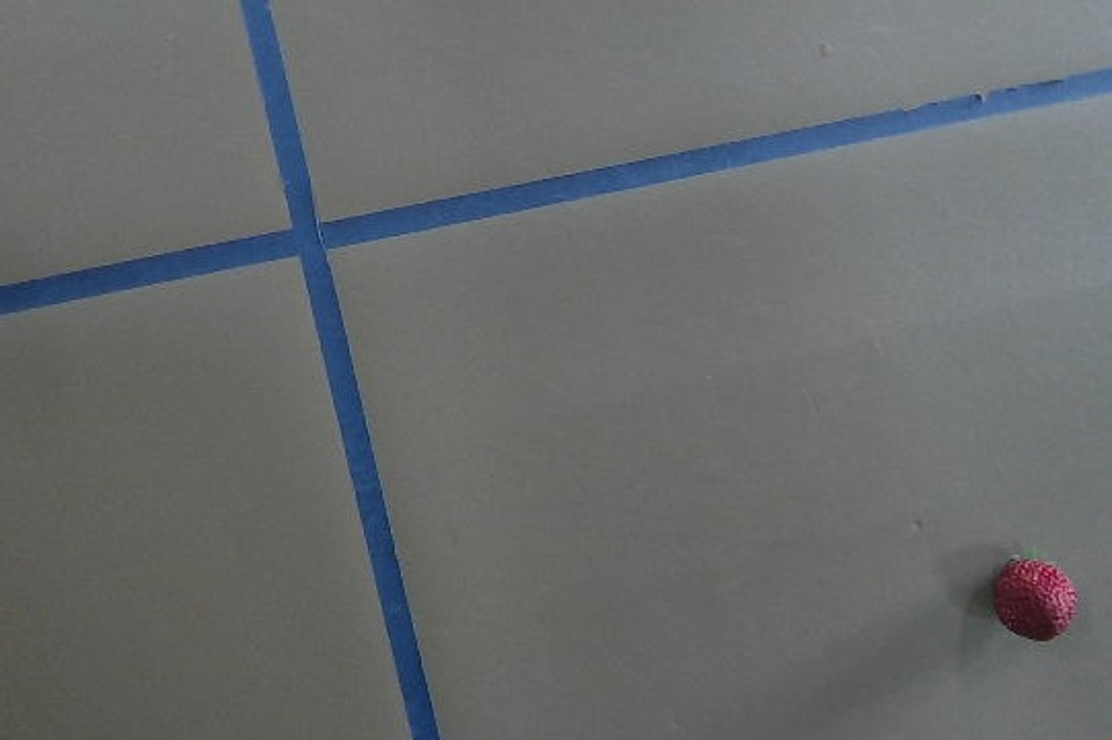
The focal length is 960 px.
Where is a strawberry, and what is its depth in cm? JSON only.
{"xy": [1034, 590], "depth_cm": 36.2}
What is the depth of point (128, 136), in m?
0.337
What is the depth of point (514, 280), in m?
0.357
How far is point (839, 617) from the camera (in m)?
0.379
